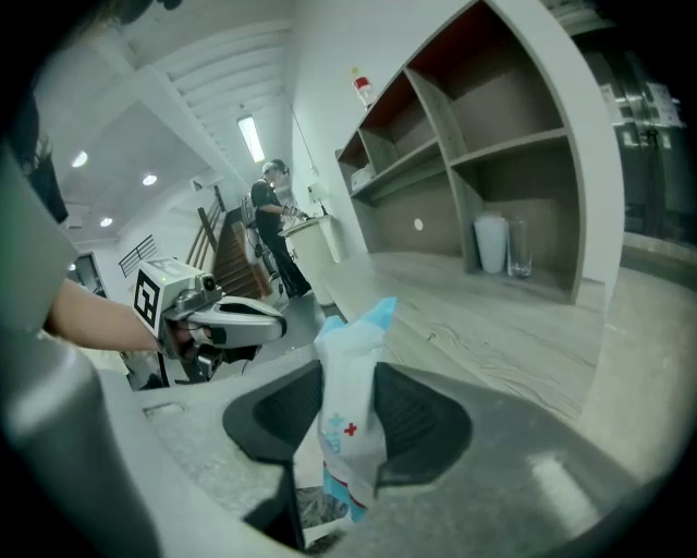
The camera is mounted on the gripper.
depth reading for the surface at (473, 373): 6.5 in
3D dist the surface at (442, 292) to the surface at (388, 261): 14.4 in
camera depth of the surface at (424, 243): 25.9 in
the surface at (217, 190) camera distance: 138.2 in
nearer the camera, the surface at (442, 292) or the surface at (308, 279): The surface at (442, 292)
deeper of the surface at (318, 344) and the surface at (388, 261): The surface at (388, 261)
